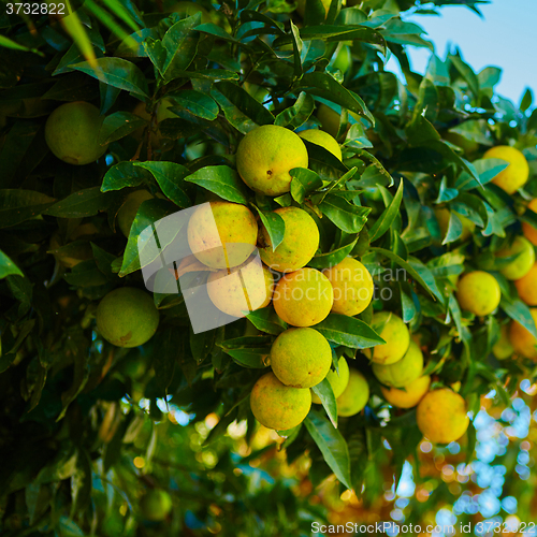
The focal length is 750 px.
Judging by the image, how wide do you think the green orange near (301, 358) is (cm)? ~5.7 cm.
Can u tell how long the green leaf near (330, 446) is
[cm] ~10.0 cm.
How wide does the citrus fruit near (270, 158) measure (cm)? ~6.5 cm.
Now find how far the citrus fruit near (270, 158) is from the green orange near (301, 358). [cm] ~18.9 cm.
